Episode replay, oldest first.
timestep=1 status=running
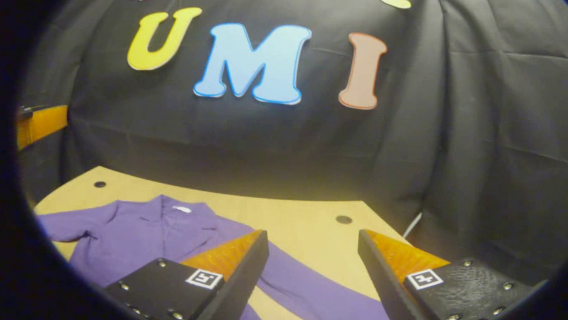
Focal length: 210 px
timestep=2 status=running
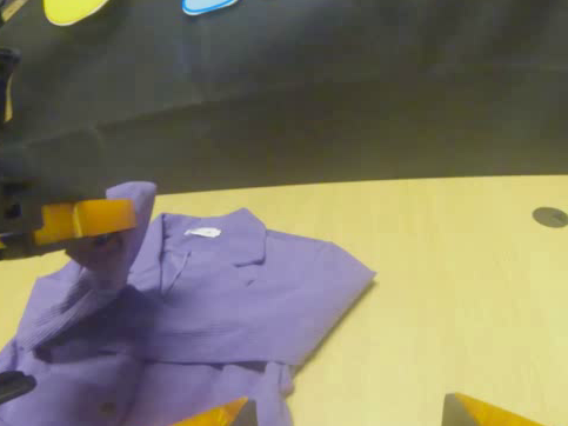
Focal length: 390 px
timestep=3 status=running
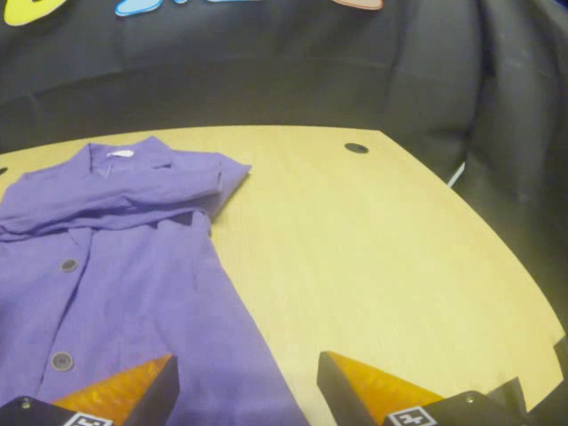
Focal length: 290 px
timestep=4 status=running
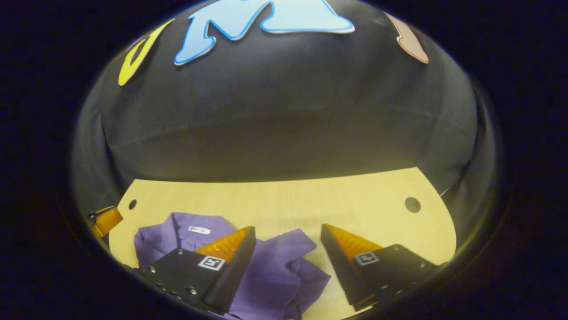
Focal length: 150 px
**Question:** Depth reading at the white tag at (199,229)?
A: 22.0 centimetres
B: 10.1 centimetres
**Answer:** A

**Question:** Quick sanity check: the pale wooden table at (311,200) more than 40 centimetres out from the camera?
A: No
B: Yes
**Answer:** A

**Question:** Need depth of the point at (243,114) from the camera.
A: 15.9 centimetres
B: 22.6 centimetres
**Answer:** B

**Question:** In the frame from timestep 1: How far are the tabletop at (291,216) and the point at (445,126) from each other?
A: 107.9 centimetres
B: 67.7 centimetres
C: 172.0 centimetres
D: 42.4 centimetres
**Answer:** B

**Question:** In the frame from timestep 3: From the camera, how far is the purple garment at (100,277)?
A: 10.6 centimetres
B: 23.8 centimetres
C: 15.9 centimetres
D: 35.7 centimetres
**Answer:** B

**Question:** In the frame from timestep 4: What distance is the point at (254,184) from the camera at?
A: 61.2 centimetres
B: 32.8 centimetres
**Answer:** B

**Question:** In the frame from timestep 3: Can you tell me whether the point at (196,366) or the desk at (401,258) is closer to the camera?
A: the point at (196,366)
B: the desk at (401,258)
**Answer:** A

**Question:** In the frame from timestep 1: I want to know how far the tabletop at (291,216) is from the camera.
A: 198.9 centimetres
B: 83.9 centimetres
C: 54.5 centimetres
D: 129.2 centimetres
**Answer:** C

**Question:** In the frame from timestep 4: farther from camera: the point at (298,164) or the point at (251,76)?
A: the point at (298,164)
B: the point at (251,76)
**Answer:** A

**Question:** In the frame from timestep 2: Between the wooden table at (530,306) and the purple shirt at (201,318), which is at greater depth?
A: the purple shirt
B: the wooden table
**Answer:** A

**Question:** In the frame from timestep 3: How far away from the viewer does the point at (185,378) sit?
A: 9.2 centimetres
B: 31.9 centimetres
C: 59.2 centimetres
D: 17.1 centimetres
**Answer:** D

